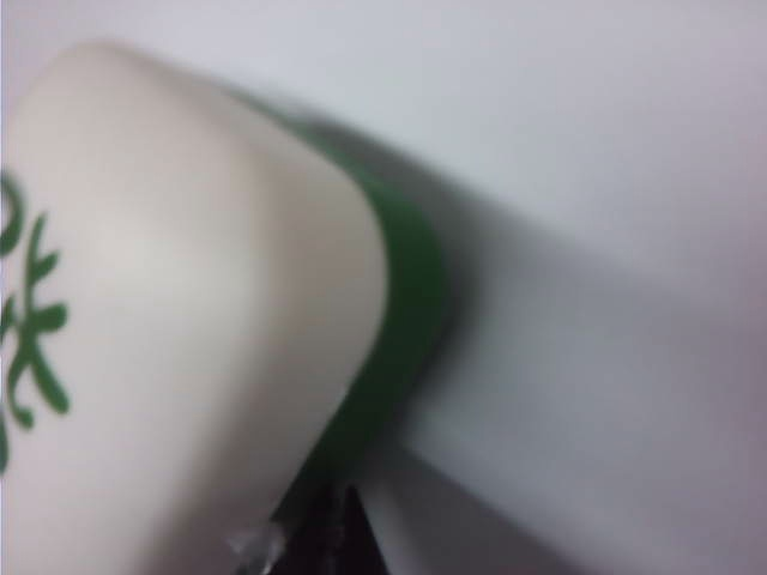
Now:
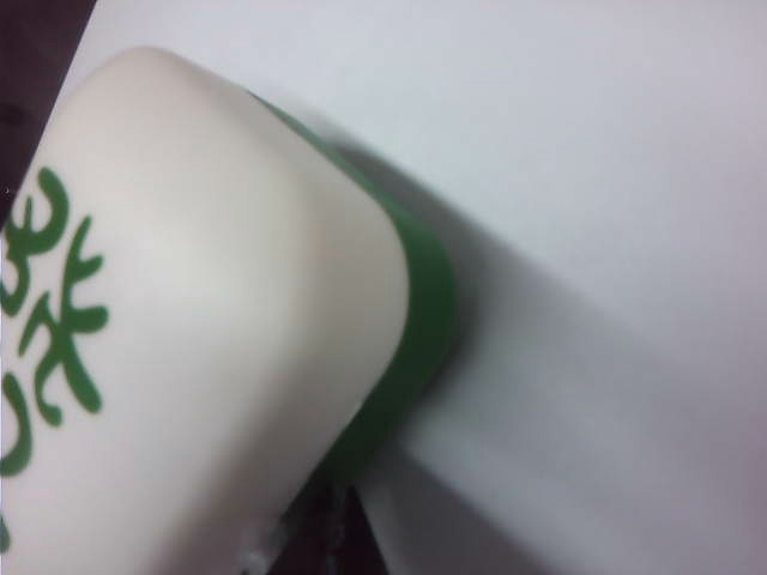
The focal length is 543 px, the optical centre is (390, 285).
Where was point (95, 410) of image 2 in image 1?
moved
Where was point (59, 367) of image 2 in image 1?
moved
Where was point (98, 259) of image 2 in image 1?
moved
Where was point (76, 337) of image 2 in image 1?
moved
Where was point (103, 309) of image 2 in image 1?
moved
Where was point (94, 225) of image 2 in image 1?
moved
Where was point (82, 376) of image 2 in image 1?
moved
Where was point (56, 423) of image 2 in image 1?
moved
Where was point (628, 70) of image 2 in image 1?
out of view
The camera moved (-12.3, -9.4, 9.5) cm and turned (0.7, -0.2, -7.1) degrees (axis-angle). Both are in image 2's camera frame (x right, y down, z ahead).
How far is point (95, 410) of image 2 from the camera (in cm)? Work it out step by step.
Same point in image 1: it moved, so can't triangulate
Estimated depth: about 7.8 cm
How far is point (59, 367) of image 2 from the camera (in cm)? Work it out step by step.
Same point in image 1: it moved, so can't triangulate
Estimated depth: about 8.3 cm
